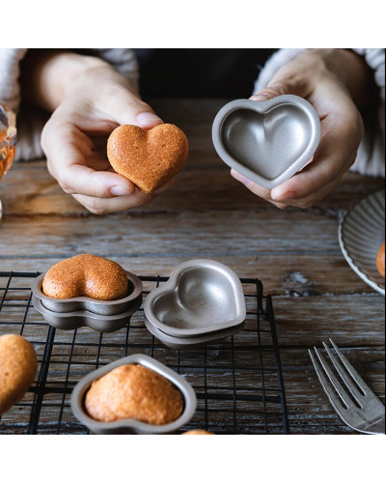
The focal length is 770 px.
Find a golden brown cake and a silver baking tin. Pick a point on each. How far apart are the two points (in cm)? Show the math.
Golden brown cake: at (134, 396), depth ~ 44.6 cm
Silver baking tin: at (133, 422), depth ~ 43.8 cm
Gap in the image plane ~ 1.3 cm
Depth gap = 44.6 - 43.8 = 0.8 cm
Total distance = sqrt(gap in the image plane**2 + depth gap**2) = sqrt(1.3**2 + 0.8**2) = 1.5 cm
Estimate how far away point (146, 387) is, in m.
0.45
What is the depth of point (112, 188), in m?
0.55
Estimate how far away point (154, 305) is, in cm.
50.4
